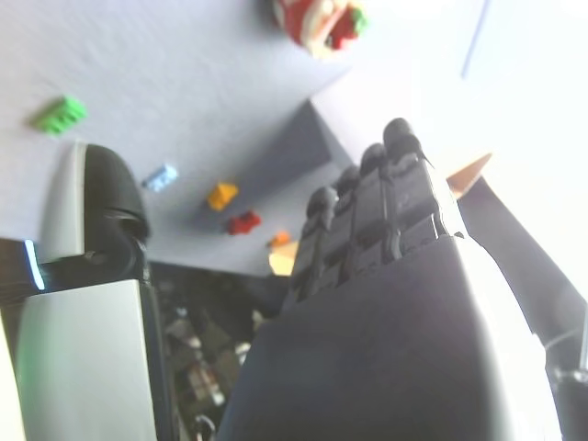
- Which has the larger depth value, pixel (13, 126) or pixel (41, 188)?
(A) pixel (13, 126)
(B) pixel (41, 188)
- (B) pixel (41, 188)
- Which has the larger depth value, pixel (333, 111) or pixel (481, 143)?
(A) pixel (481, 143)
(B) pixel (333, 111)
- (B) pixel (333, 111)
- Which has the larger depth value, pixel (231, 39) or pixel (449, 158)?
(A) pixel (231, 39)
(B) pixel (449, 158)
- (B) pixel (449, 158)
